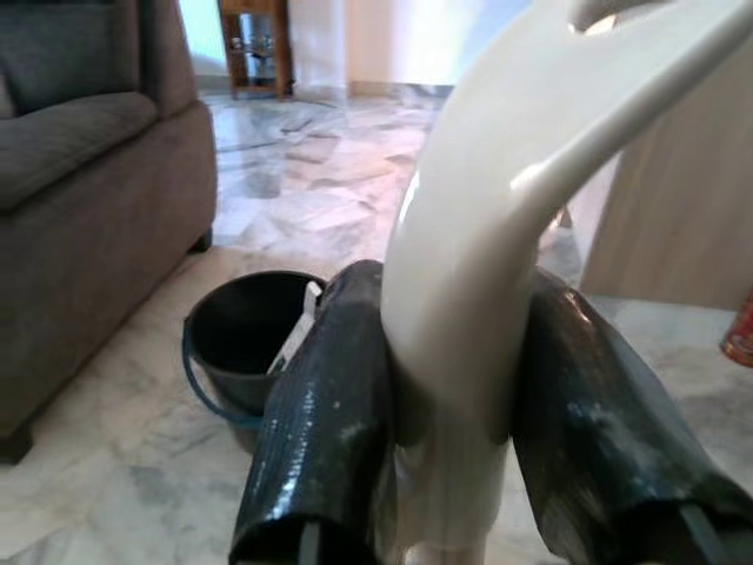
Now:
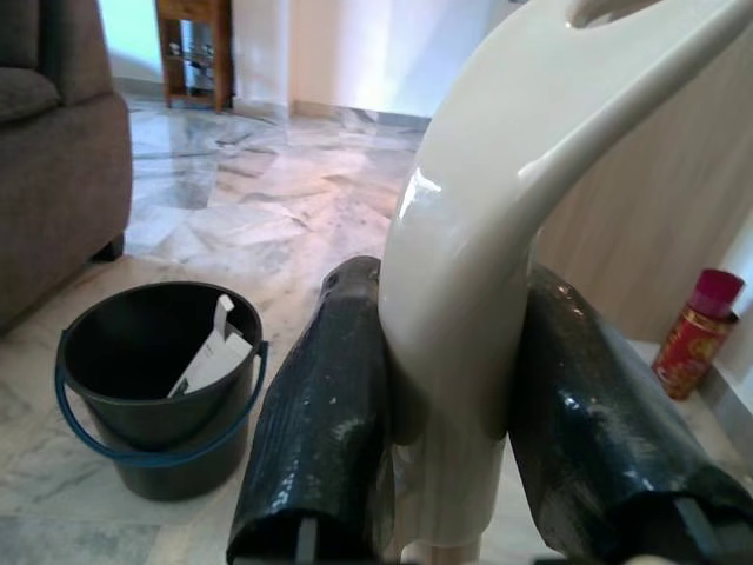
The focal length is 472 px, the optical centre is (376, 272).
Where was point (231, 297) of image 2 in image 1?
[318, 283]
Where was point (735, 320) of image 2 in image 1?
out of view
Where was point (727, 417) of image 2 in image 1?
out of view
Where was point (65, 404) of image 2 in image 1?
[191, 375]
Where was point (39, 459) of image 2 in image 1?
[169, 423]
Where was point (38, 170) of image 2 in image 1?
[147, 179]
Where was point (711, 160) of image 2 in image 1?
out of view
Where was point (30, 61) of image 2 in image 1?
[133, 84]
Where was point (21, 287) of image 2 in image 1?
[140, 281]
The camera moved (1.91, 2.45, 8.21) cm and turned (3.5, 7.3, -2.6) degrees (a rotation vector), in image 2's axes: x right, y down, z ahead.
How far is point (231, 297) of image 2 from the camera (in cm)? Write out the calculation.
Same point in image 1: (318, 283)
Lens distortion: small
Corrected for the turn = (318, 283) rotated by (-3.5, -7.3, 2.6) degrees = (254, 308)
Shift in x = 254 - 231 = 23 px
Pixels from centre = 254 - 376 = -122 px
Depth = (focal length * move right - pixels from centre * move ahead) / shift = (472 * 1.91 - (-122) * 8.21) / 23 = (901.52 - (-1001.62)) / 23 = 1903.14 / 23 = 82.7 cm
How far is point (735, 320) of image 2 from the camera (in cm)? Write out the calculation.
Same point in image 1: out of view, so can't triangulate
Depth ~ 98.5 cm
